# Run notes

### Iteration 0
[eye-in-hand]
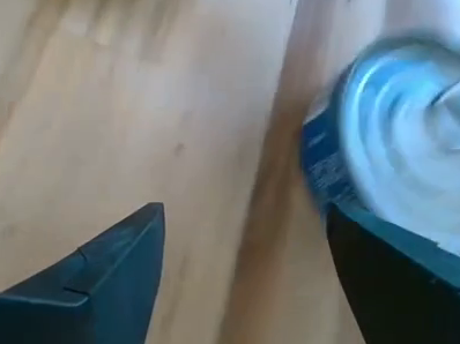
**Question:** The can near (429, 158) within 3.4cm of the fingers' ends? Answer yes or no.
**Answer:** No


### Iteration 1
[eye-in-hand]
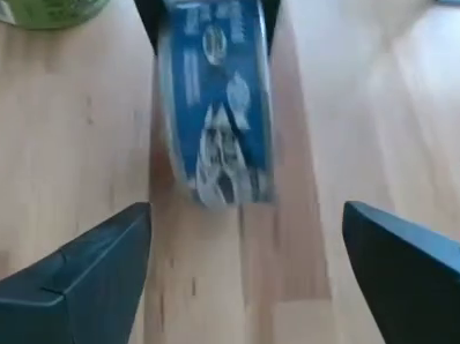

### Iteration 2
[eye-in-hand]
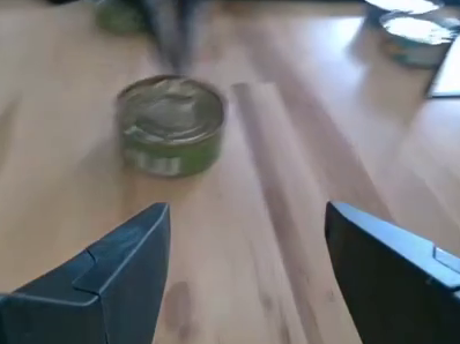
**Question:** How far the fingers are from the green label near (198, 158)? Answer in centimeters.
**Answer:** 15.8cm

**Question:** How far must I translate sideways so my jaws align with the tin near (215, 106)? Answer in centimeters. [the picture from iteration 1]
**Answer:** 1.1cm to the left


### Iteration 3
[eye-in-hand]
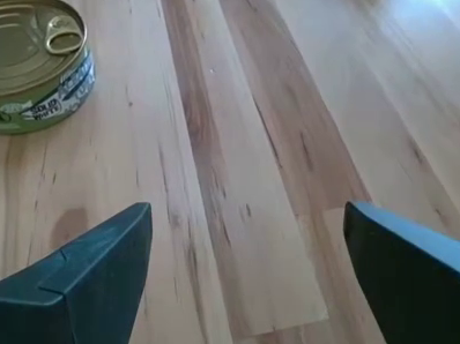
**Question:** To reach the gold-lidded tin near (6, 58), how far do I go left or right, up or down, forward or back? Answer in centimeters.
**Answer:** 12.3cm to the left / 3.3cm up / 10.7cm forward

